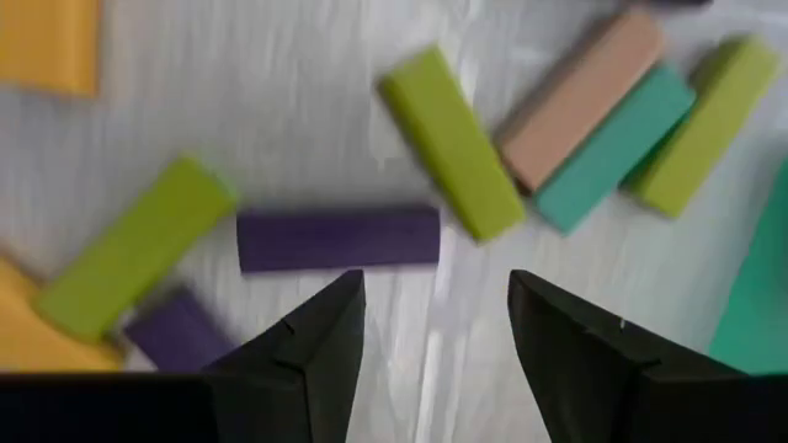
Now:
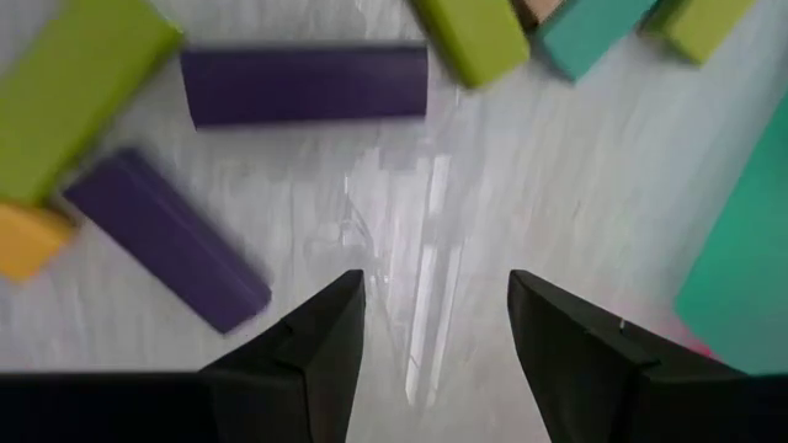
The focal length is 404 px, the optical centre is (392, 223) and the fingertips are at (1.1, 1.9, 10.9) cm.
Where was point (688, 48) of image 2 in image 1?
[662, 205]
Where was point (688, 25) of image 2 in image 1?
[660, 187]
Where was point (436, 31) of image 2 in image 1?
[451, 199]
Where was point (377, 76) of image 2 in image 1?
[398, 231]
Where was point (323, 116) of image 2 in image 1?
[351, 262]
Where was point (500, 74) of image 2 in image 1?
[502, 230]
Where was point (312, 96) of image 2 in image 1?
[342, 251]
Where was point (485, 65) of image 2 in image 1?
[487, 222]
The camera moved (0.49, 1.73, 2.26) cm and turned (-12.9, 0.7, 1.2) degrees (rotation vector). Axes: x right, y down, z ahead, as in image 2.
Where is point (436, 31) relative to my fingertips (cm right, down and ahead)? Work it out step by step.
In image 1: (451, 199)
Lens distortion: small
Without the rotation = (451, 199) rotated by (12.9, -0.7, -1.2) degrees = (447, 104)
Disparity in y = 104 - 31 = 73 px
Pixels from centre = 104 - 223 = -119 px
Depth = (focal length * move down - pixels from centre * move ahead) / disparity = (404 * 1.73 - (-119) * 2.26) / 73 = (698.92 - (-268.94)) / 73 = 967.86 / 73 = 13.3 cm
Right of the camera = (x - centre x) * depth / focal length = (436 - 392) * 13.3 / 404 = 1.4 cm
Down from the camera = (y - centre y) * depth / focal length = (31 - 223) * 13.3 / 404 = -6.3 cm
Offset = (right, down, depth) - fingertips = (1.4, -6.3, 13.3) - (1.1, 1.9, 10.9) = (0.3, -8.2, 2.4) cm
Would the fingertips close on that exact spot? no
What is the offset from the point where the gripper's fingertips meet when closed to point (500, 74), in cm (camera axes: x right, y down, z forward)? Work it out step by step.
In image 1: (502, 230)
Lens distortion: small
Without the rotation = (502, 230) rotated by (12.9, -0.7, -1.2) degrees = (498, 136)
Disparity in y = 136 - 74 = 62 px
Pixels from centre = 136 - 223 = -87 px
Depth = (focal length * move down - pixels from centre * move ahead) / disparity = (404 * 1.73 - (-87) * 2.26) / 62 = (698.92 - (-196.62)) / 62 = 895.54 / 62 = 14.4 cm
Right of the camera = (x - centre x) * depth / focal length = (500 - 392) * 14.4 / 404 = 3.8 cm
Down from the camera = (y - centre y) * depth / focal length = (74 - 223) * 14.4 / 404 = -5.3 cm
Offset = (right, down, depth) - fingertips = (3.8, -5.3, 14.4) - (1.1, 1.9, 10.9) = (2.7, -7.2, 3.5) cm
Would the fingertips close on that exact spot? no
